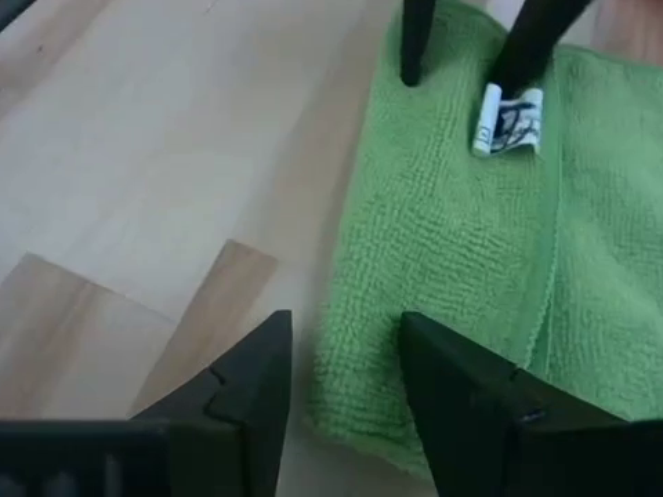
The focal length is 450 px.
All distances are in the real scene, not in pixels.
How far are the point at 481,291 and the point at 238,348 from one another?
0.229ft

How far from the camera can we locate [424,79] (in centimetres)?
14.9

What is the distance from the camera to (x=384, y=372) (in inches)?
4.22

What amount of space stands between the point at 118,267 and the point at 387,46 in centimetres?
11.2

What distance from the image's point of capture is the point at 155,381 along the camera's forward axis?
0.325 feet

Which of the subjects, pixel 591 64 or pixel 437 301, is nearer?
pixel 437 301

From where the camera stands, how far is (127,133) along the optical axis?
12.7 cm

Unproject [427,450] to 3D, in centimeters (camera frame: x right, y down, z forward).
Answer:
(1.9, 4.0, 9.0)

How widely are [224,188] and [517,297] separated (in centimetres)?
8.6

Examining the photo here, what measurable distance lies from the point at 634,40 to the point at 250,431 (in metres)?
0.21

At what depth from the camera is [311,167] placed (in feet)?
0.44

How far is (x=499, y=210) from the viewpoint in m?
0.13

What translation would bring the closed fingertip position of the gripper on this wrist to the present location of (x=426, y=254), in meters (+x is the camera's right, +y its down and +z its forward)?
(0.021, -0.017, 0.012)

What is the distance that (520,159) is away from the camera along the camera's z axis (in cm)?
14.3

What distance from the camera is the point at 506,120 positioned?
14.7cm

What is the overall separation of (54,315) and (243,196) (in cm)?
5.6

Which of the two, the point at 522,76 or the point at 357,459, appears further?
the point at 522,76

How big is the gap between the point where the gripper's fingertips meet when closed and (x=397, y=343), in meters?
0.01

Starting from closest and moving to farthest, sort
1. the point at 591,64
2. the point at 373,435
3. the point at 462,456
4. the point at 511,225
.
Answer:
the point at 462,456 → the point at 373,435 → the point at 511,225 → the point at 591,64

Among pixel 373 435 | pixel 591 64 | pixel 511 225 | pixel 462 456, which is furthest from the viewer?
pixel 591 64

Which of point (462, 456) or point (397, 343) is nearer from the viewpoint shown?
point (462, 456)

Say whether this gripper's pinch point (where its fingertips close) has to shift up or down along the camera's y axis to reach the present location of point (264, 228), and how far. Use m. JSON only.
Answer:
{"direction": "up", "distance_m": 0.024}

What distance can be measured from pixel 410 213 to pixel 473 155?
3.2 cm

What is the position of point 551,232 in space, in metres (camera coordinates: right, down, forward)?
(0.064, -0.005, 0.133)

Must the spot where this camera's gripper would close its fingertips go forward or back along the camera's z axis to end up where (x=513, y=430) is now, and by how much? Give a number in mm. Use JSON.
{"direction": "back", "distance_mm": 50}

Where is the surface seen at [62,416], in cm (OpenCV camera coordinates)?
(-5.8, 3.6, 9.3)

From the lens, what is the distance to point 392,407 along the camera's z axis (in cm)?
10.5
